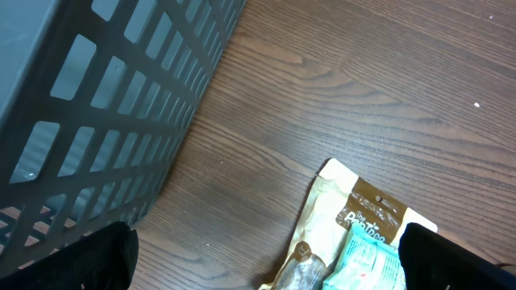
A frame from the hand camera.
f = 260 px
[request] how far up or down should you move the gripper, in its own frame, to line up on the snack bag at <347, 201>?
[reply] down 12.3 centimetres
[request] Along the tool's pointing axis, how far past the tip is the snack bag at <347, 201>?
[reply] about 17.8 centimetres
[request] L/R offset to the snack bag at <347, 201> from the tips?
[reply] right 10.4 centimetres
